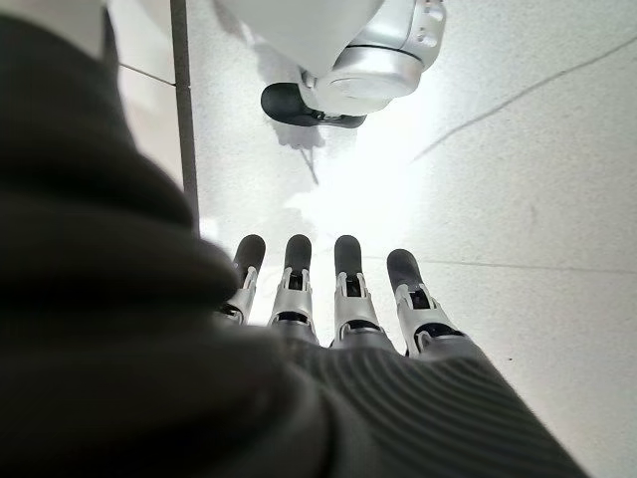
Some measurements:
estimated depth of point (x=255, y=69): 53 cm.
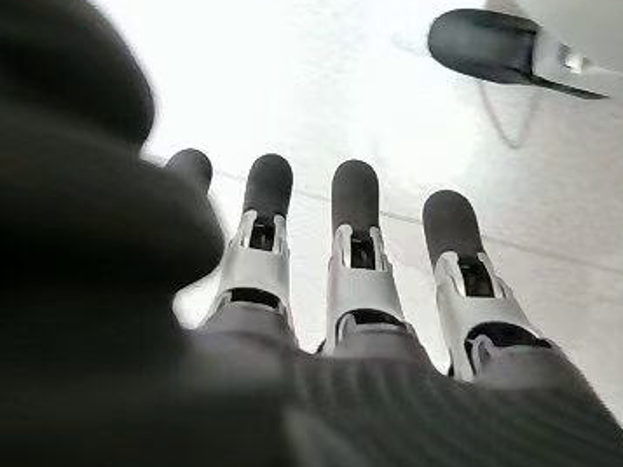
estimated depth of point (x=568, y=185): 48 cm.
